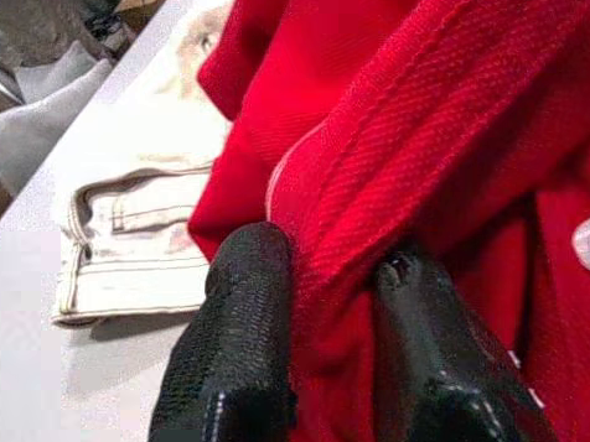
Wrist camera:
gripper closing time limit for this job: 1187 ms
Camera-to-surface at x=438, y=367 range (centimetres)? Roughly is fine. Tell me briefly.
Roughly 6 centimetres from the viewpoint.

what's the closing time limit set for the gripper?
it's set to 1187 ms.

How far into the scene is the surface at x=469, y=125, counting from the camera (centimetres)? Roughly is fine. Tell me briefly.
Roughly 7 centimetres.

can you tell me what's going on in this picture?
two black gripper fingers are at a piece of bright red fabric, with a cream garment lying next to it on a white surface.

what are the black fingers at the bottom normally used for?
they're used for gripping and picking things up.

Depth reading at the red shirt at x=403, y=199 (centimetres)? Roughly is fine. Tell me briefly.
Depth: 7 centimetres.

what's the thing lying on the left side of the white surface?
it's a piece of cream-coloured fabric with dark stitching, which looks like a garment.

What's the camera depth reading for the surface at x=169, y=211 (centimetres)? Roughly is fine. Tell me briefly.
Roughly 30 centimetres from the viewpoint.

